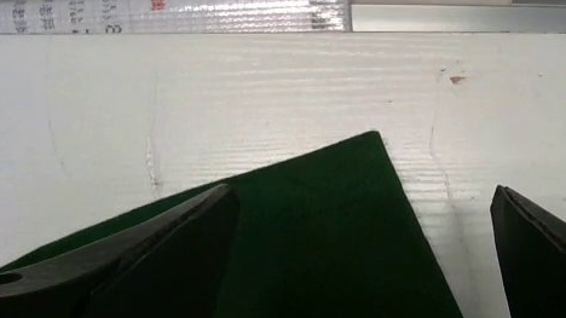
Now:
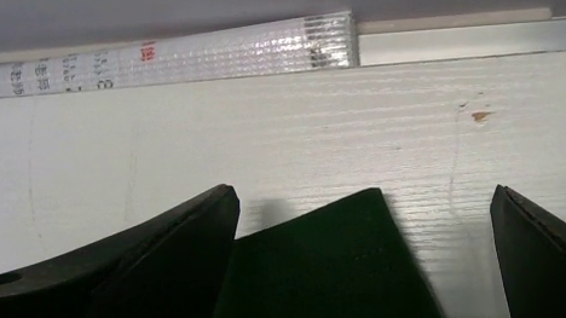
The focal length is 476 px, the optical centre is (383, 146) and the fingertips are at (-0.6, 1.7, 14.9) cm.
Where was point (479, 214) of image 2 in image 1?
[452, 157]
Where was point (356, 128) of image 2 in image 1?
[355, 83]
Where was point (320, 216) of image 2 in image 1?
[326, 153]
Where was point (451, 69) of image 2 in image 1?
[434, 40]
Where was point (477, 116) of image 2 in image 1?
[454, 79]
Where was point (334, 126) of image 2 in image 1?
[336, 80]
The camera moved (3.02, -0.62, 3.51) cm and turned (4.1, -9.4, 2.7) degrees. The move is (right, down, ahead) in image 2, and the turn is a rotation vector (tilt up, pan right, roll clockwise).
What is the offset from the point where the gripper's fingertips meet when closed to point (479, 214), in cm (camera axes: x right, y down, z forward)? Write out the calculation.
Same point in image 1: (452, 157)
Lens distortion: small
With the camera's turn undone = (452, 157) rotated by (-4.1, 9.4, -2.7) degrees = (536, 187)
Parallax in x = 536 - 479 = 57 px
Pixels from centre = 536 - 383 = 153 px
Depth = (focal length × move right - pixels from centre × move ahead) / parallax = (476 × 3.02 - 153 × 3.51) / 57 = (1437.52 - 537.03) / 57 = 900.49 / 57 = 15.8 cm
Right of the camera = (x - centre x) × depth / focal length = (479 - 383) × 15.8 / 476 = 3.2 cm
Down from the camera = (y - centre y) × depth / focal length = (214 - 146) × 15.8 / 476 = 2.3 cm
Offset = (right, down, depth) - fingertips = (3.2, 2.3, 15.8) - (-0.6, 1.7, 14.9) = (3.8, 0.6, 0.9) cm
Is that point where the fingertips would close? maybe
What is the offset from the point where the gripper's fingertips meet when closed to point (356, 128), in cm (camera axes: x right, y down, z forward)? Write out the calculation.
Same point in image 1: (355, 83)
Lens distortion: small
With the camera's turn undone = (355, 83) rotated by (-4.1, 9.4, -2.7) degrees = (431, 117)
Parallax in x = 431 - 356 = 75 px
Pixels from centre = 431 - 383 = 48 px
Depth = (focal length × move right - pixels from centre × move ahead) / parallax = (476 × 3.02 - 48 × 3.51) / 75 = (1437.52 - 168.48) / 75 = 1269.04 / 75 = 16.9 cm
Right of the camera = (x - centre x) × depth / focal length = (356 - 383) × 16.9 / 476 = -1.0 cm
Down from the camera = (y - centre y) × depth / focal length = (128 - 146) × 16.9 / 476 = -0.6 cm
Offset = (right, down, depth) - fingertips = (-1.0, -0.6, 16.9) - (-0.6, 1.7, 14.9) = (-0.4, -2.3, 2.0) cm
Is that point where the fingertips would close? no
